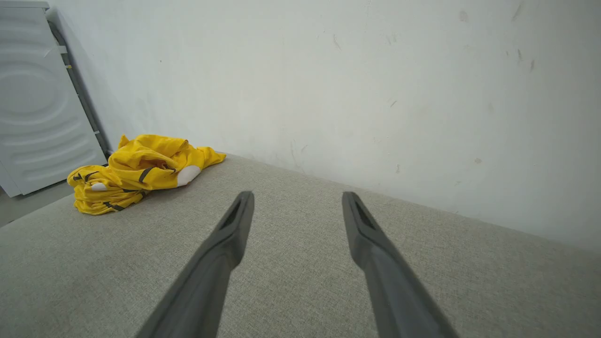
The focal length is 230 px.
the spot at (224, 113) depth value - 0.702 m
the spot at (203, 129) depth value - 0.804 m
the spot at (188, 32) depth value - 0.642 m
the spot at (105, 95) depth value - 1.191 m
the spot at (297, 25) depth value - 0.461 m
